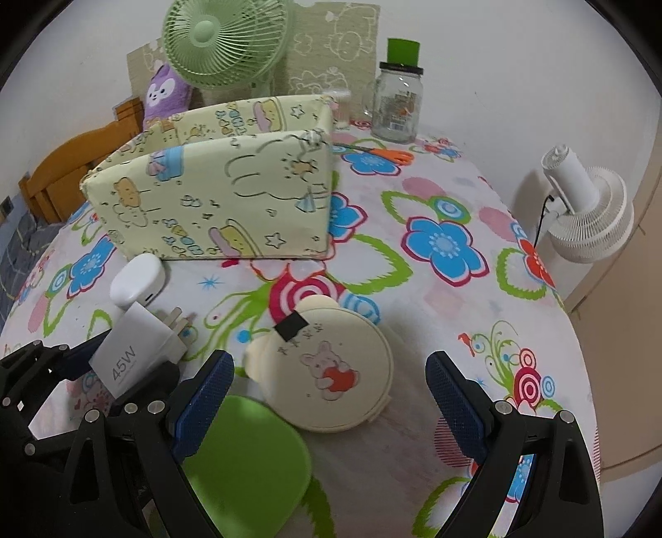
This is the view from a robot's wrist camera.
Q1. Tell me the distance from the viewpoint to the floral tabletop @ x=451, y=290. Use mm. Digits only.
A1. 173

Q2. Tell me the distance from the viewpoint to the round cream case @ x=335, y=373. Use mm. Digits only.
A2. 127

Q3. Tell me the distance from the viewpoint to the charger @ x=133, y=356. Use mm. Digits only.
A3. 108

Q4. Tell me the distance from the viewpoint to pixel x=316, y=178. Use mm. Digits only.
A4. 135

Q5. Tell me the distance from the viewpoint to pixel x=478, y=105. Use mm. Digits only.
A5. 394

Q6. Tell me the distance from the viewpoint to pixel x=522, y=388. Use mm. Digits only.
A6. 121

